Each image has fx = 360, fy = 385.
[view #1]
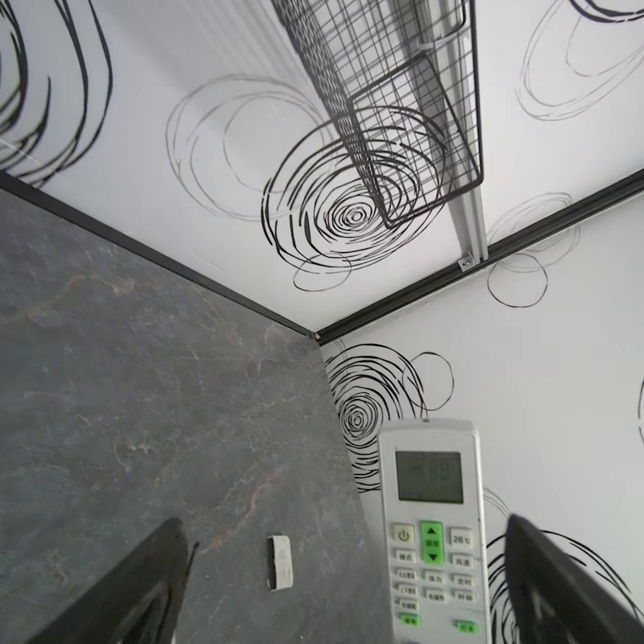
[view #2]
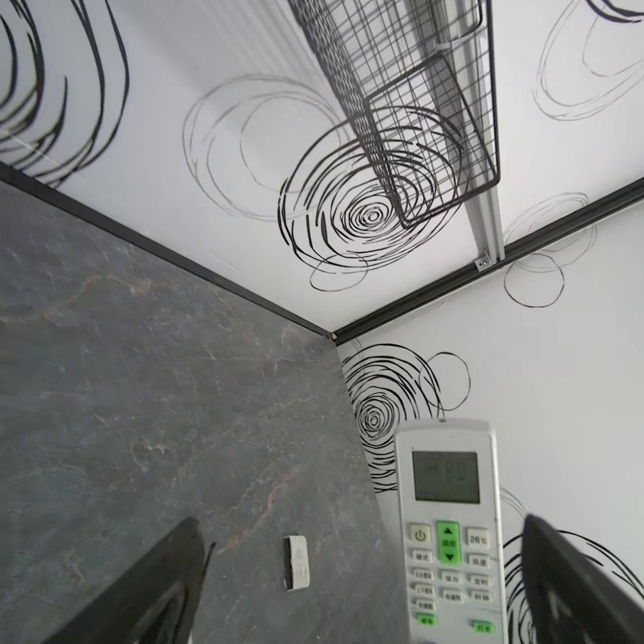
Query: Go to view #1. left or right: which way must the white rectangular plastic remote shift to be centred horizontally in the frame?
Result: left
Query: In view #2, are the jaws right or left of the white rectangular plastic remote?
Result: left
